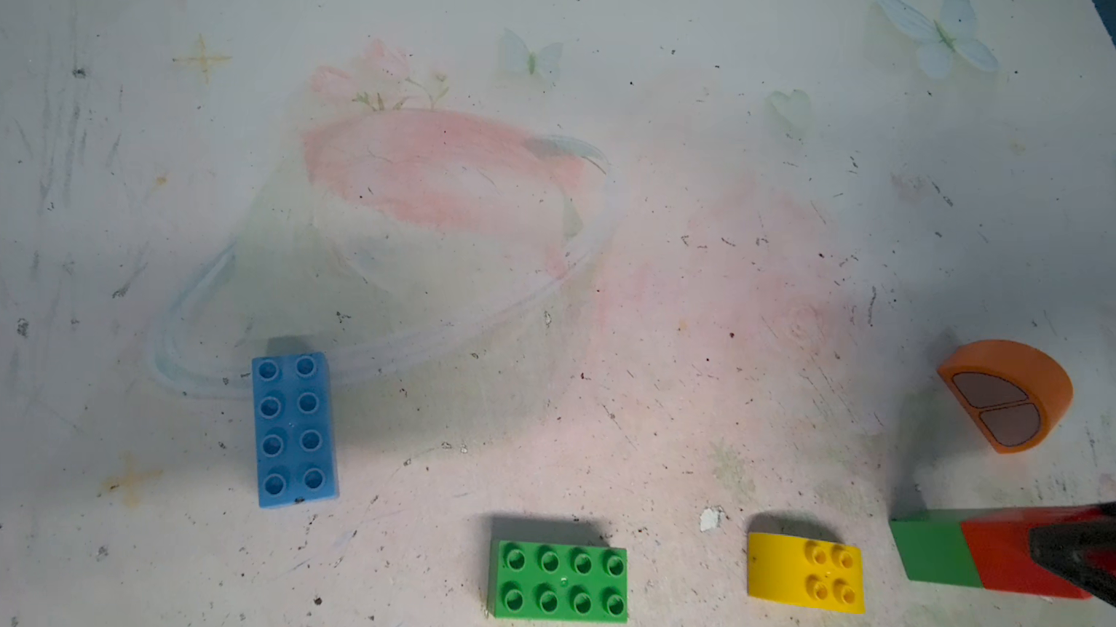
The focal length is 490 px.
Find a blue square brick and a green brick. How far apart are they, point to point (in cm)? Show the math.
Blue square brick: at (297, 473), depth ≈ 21.5 cm
Green brick: at (549, 582), depth ≈ 22.5 cm
Offset in the image plane ≈ 12.1 cm
Depth offset = 22.5 - 21.5 = 1.0 cm
Straight-line distance = √(offset in the image plane² + depth offset²) = √(12.1² + 1.0²) = 12.1 cm
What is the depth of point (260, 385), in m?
0.22
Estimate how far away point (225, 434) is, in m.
0.23
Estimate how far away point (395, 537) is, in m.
0.23
